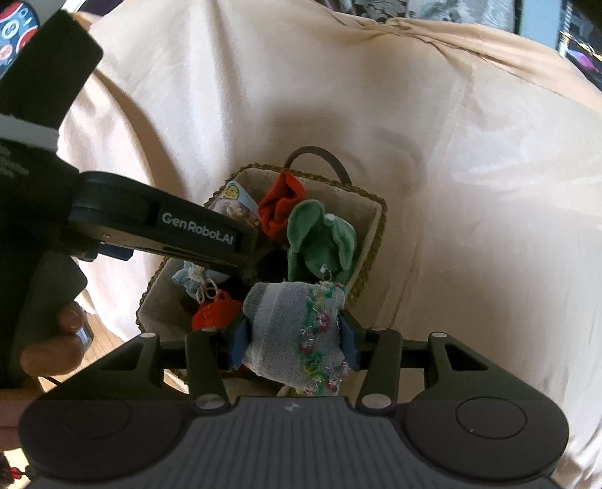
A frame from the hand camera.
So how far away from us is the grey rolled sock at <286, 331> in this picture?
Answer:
roughly 12.1 centimetres
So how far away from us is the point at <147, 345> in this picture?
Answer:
roughly 7.7 centimetres
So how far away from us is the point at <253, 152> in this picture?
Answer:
roughly 38.1 centimetres
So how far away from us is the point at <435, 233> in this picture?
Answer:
roughly 32.2 centimetres
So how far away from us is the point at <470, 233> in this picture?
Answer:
roughly 30.8 centimetres
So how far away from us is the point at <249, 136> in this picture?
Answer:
roughly 37.6 centimetres
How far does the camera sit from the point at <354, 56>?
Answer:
roughly 33.9 centimetres
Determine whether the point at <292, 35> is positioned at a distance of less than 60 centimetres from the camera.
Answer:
yes
